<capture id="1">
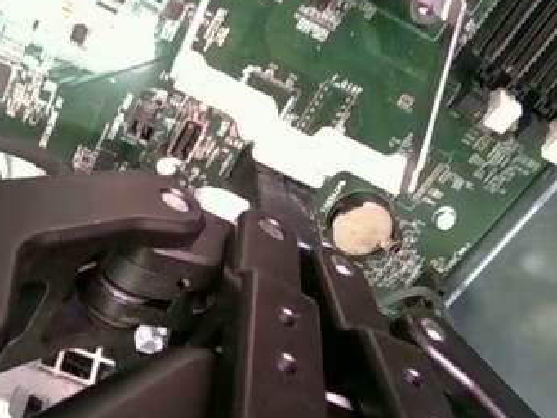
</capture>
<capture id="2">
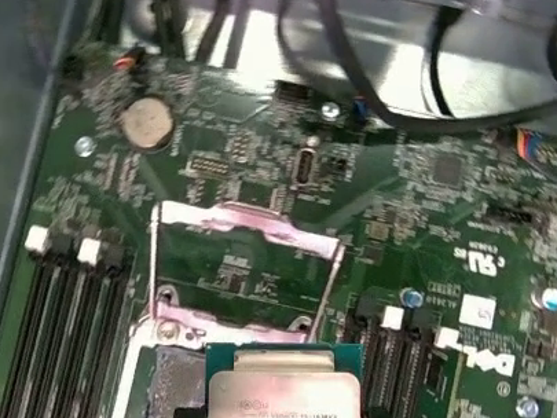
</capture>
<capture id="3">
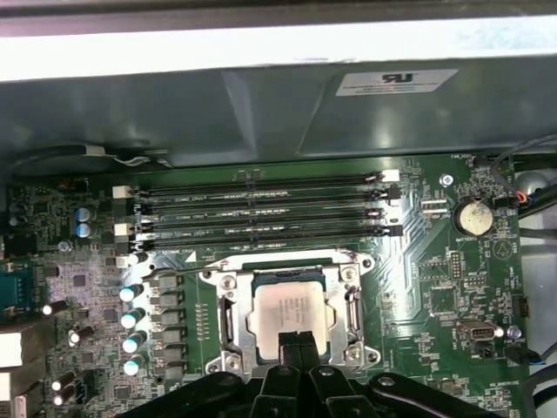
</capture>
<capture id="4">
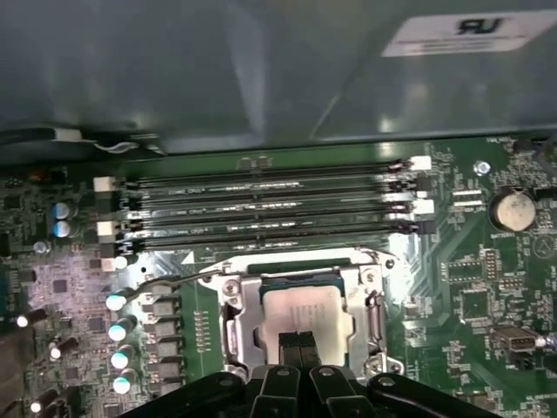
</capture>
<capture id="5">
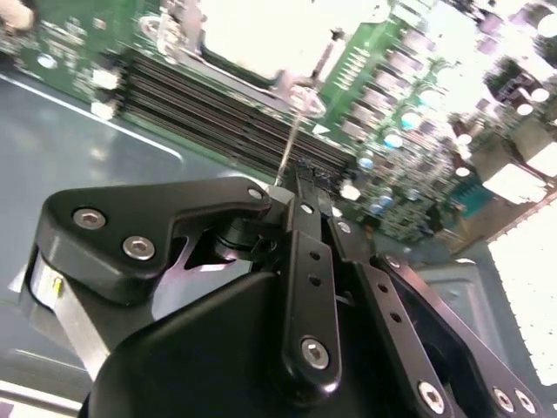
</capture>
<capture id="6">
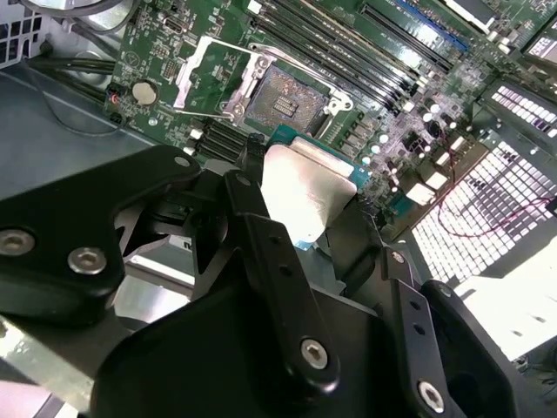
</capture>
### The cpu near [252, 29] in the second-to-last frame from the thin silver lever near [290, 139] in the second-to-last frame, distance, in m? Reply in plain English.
It's about 0.06 meters.

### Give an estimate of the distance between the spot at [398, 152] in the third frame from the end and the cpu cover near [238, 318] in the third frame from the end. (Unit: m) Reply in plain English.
0.12 meters or so.

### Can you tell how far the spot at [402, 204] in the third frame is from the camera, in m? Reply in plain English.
Somewhere near 0.21 meters.

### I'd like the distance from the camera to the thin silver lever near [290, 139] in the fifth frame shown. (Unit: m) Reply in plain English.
Estimated at 0.20 meters.

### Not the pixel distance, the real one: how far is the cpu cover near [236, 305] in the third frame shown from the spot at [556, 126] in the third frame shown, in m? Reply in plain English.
approx 0.19 meters

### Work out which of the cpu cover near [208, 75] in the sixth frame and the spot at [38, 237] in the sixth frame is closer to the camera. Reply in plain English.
The nearer one is the spot at [38, 237] in the sixth frame.

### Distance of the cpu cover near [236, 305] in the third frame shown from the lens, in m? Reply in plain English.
Looks like 0.20 meters.

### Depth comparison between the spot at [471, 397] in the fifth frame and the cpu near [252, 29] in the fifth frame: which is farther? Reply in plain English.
The cpu near [252, 29] in the fifth frame is the more distant one.

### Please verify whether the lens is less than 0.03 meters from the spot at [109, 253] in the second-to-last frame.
Nope.

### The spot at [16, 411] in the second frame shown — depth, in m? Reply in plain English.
Its depth is about 0.21 meters.

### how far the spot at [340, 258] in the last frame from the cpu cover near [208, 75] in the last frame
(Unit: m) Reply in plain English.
About 0.22 meters, straight-line.

